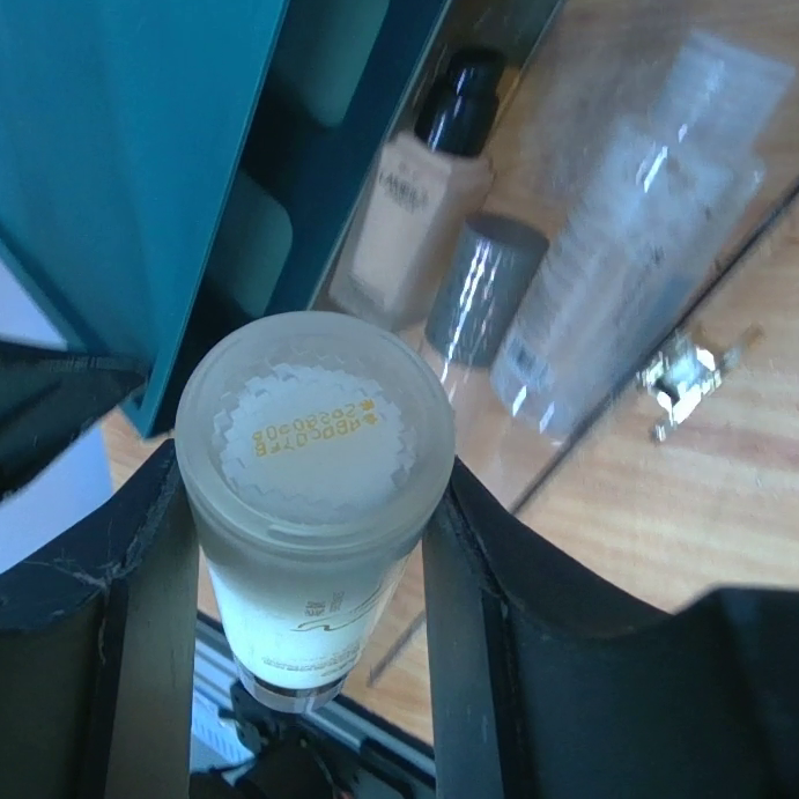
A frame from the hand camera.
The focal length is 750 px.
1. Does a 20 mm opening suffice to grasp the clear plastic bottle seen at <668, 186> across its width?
No
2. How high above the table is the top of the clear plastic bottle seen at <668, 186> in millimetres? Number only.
118
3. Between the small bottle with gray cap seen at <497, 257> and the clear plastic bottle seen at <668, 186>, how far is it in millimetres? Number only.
61
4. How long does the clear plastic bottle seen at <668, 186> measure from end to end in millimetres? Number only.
119
